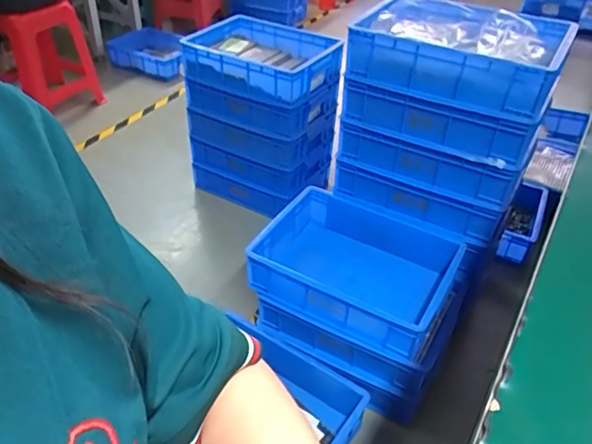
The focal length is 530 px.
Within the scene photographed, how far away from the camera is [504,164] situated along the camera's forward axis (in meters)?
1.066

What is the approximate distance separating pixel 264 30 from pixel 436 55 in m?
0.819

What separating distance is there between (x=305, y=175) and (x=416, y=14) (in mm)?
591

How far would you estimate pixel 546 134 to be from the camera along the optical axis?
82.29 inches

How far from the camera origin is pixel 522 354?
42.0 centimetres

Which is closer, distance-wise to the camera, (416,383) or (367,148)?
(416,383)

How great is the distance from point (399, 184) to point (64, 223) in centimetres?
106.7

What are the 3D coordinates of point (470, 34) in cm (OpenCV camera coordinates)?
(37.5, -40.3, 115.3)

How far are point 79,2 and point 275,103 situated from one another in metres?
1.545

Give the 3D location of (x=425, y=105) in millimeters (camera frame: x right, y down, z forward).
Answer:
(263, -238, 1091)

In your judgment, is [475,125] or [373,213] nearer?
[475,125]

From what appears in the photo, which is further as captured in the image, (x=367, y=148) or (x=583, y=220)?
(x=367, y=148)

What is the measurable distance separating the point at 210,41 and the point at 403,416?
4.146 feet

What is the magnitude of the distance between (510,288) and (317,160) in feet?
2.253

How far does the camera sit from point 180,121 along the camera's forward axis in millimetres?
2273

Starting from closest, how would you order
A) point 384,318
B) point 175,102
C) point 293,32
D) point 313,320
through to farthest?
point 384,318
point 313,320
point 293,32
point 175,102

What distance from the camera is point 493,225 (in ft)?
3.799

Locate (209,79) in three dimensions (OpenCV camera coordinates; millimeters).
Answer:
(-253, -416, 1543)

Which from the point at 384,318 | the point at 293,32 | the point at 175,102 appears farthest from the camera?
the point at 175,102

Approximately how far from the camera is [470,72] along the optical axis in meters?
1.004

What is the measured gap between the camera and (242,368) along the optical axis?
1.061 ft

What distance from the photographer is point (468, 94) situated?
1.038 m

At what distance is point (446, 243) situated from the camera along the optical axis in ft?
4.002
